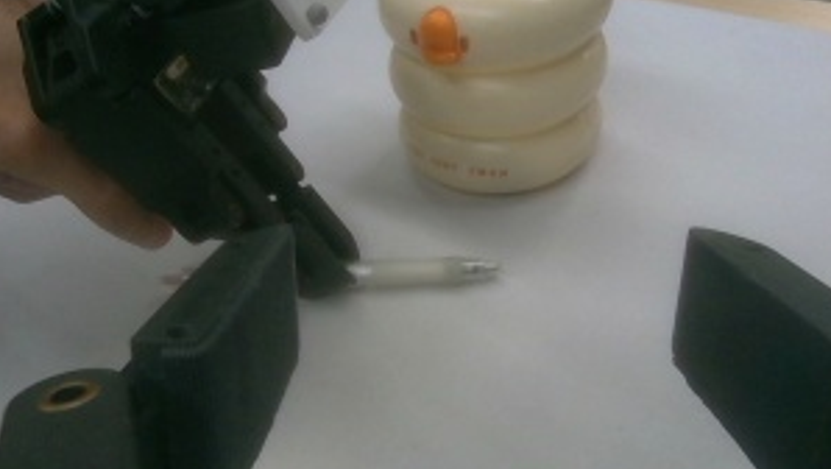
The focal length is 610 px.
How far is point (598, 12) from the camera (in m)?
0.246
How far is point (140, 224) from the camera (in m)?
0.212
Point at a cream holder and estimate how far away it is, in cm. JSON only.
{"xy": [500, 57], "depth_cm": 23.8}
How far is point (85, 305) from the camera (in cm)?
26.8
